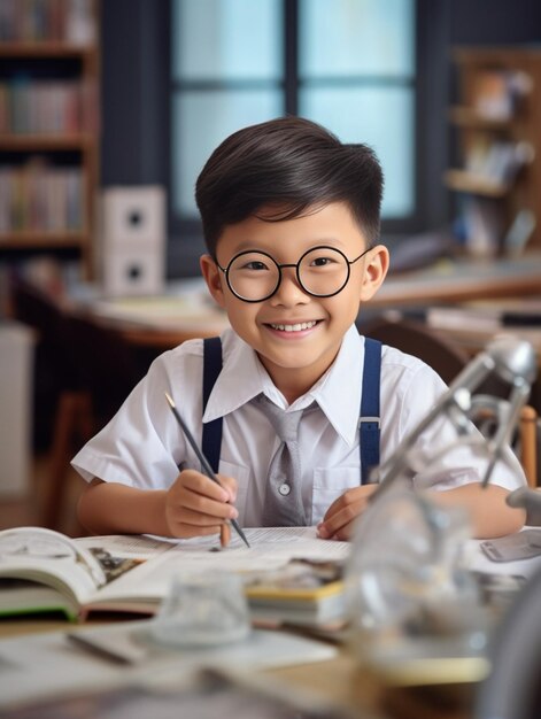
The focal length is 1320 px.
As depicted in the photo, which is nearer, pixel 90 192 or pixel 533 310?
pixel 533 310

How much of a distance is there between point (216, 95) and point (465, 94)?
4.65 feet

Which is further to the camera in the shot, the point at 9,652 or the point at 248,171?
the point at 248,171

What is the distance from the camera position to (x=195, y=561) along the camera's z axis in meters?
1.21

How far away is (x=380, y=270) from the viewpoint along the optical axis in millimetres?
1542

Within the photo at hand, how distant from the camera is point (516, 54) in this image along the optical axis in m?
7.17

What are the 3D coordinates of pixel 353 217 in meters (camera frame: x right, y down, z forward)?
(0.09, -0.16, 1.45)

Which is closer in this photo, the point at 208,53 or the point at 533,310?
the point at 533,310

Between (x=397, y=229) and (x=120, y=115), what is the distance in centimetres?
180

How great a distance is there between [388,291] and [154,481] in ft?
8.58

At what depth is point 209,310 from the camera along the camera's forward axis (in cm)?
393

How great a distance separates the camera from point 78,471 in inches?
60.7

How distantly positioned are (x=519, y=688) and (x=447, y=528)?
0.39 ft

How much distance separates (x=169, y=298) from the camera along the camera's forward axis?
4.35 meters

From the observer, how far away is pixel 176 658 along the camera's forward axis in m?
0.91

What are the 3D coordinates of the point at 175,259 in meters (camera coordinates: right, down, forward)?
(-0.51, -0.54, 7.04)

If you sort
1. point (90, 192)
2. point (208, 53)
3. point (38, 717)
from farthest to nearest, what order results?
1. point (208, 53)
2. point (90, 192)
3. point (38, 717)

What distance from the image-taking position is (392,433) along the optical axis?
5.06 feet

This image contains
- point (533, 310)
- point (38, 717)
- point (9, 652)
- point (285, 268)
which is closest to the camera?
point (38, 717)

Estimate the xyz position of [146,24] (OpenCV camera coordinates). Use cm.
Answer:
(-65, -175, 689)

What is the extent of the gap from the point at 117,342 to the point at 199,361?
6.32 feet

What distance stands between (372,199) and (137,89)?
5.53 meters

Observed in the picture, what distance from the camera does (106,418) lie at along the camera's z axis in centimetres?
368
